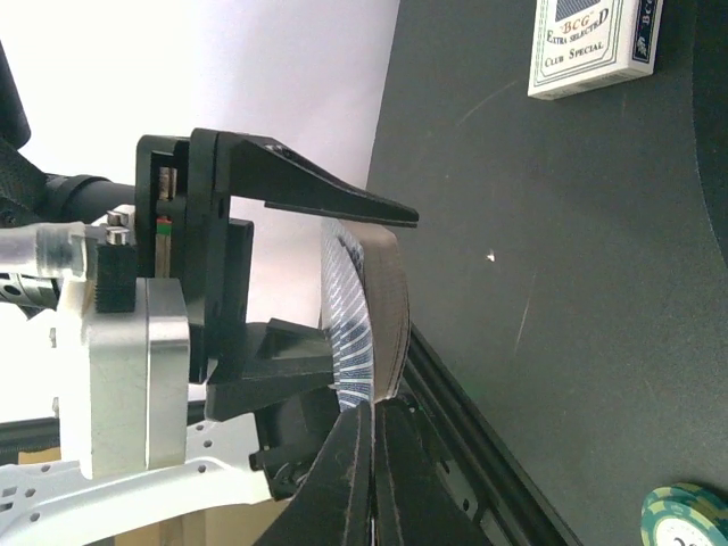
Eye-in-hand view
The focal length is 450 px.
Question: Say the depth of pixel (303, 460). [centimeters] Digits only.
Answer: 34

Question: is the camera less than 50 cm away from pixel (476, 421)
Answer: yes

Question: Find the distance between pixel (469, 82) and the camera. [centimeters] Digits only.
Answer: 34

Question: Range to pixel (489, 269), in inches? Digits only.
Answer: 13

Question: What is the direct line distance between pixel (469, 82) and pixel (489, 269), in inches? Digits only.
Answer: 6

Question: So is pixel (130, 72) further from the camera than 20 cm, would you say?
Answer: yes

